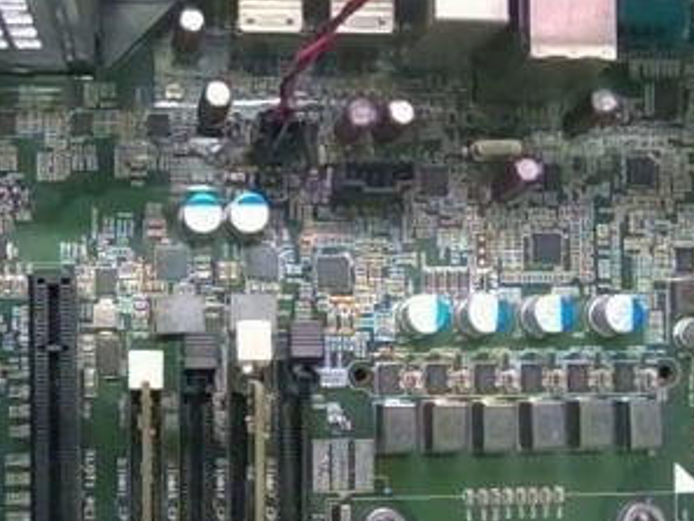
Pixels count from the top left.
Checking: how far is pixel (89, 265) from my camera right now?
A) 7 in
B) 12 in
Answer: A
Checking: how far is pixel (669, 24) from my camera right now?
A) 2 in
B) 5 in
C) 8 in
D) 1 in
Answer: C
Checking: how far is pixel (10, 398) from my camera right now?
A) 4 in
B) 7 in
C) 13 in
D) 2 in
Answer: B
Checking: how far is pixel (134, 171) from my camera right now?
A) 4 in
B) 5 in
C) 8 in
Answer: C
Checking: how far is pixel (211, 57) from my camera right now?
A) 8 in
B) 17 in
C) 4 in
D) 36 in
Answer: A
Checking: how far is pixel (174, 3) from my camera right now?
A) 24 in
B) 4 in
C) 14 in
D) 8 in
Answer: D
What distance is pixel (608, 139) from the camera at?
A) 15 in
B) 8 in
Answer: B
